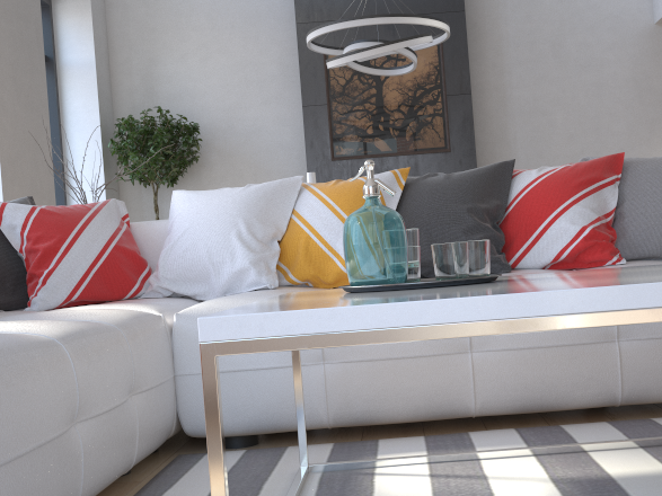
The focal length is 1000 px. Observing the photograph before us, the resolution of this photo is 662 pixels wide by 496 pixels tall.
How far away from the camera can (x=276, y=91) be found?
923 centimetres

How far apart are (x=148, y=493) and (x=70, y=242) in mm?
1315

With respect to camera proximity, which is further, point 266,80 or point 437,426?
point 266,80

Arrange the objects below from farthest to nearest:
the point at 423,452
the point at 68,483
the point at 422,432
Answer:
1. the point at 422,432
2. the point at 423,452
3. the point at 68,483

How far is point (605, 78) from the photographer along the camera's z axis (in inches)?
356

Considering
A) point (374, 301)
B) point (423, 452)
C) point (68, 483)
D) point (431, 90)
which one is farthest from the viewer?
point (431, 90)

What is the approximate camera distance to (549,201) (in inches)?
134

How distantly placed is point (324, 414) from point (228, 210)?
98cm

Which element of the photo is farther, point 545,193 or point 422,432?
point 545,193

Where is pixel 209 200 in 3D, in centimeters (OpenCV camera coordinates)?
(-43, -17, 357)

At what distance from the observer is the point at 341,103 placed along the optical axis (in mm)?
8853

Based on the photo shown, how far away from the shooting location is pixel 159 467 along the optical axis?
8.89 feet

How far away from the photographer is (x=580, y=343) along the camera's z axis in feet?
8.96

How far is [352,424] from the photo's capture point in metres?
2.81

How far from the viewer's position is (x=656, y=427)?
8.41ft

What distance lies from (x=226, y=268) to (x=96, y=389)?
4.40 feet

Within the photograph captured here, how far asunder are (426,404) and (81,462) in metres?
1.09

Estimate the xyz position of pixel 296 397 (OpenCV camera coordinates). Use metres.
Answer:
(-0.08, 0.36, 2.39)

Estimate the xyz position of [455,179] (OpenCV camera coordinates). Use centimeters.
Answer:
(44, -24, 350)

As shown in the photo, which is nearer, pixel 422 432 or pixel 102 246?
pixel 422 432

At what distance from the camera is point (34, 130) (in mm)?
7239

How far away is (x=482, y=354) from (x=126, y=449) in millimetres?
1008

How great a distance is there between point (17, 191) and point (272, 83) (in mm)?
3078
